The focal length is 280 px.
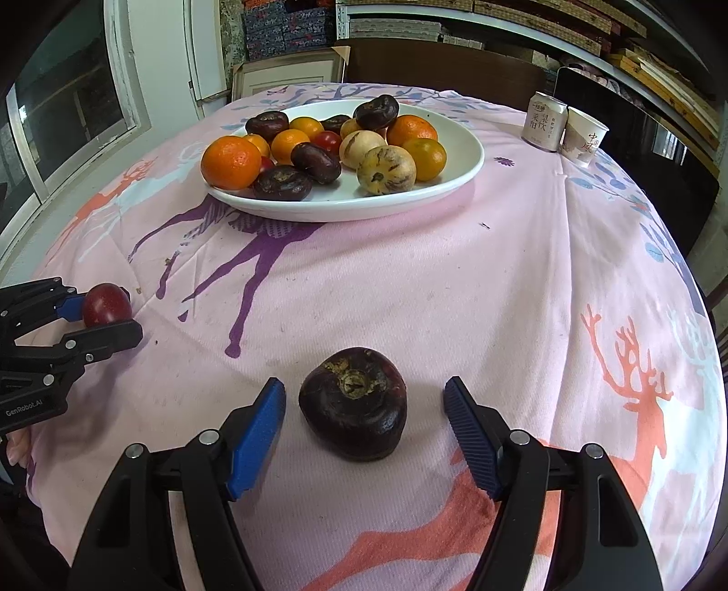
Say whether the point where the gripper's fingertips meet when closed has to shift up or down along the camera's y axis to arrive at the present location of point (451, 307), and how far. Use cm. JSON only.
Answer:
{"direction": "up", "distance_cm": 3.8}

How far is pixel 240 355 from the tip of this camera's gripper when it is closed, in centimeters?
6.6

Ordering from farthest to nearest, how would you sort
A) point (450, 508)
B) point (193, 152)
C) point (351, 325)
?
1. point (193, 152)
2. point (351, 325)
3. point (450, 508)

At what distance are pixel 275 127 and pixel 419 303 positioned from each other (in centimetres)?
21.0

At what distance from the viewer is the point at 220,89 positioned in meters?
1.002

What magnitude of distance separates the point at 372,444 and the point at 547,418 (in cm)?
8.7

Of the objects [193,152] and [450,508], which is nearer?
[450,508]

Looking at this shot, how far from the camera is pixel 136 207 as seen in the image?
8.82 inches

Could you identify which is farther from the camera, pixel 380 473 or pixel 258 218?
pixel 258 218

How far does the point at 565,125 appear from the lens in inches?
10.95

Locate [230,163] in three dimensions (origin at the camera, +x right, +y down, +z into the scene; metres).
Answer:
(-0.089, -0.097, 0.152)

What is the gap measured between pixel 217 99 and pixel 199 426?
1.677 meters

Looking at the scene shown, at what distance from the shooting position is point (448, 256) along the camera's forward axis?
0.171 metres

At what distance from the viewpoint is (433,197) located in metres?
0.163

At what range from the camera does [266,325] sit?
143 millimetres

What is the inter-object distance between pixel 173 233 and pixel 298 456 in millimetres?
211

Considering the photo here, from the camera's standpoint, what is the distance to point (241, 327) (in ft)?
0.466

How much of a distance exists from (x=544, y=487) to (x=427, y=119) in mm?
344

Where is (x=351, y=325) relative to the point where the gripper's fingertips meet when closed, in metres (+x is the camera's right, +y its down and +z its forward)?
(-0.008, -0.029, 0.014)

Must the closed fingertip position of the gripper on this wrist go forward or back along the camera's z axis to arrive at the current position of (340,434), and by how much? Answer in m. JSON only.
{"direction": "back", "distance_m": 0.035}

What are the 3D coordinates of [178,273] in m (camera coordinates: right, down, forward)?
(-0.135, -0.026, 0.167)

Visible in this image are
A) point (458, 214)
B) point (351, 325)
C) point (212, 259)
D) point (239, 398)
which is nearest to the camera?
point (239, 398)

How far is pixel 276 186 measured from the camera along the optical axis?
171 mm

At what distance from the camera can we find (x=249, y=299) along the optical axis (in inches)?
6.02

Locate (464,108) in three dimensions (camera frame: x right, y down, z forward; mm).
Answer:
(181, -369, 394)

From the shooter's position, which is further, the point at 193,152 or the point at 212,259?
the point at 193,152

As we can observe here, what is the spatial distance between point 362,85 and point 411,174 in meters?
0.511
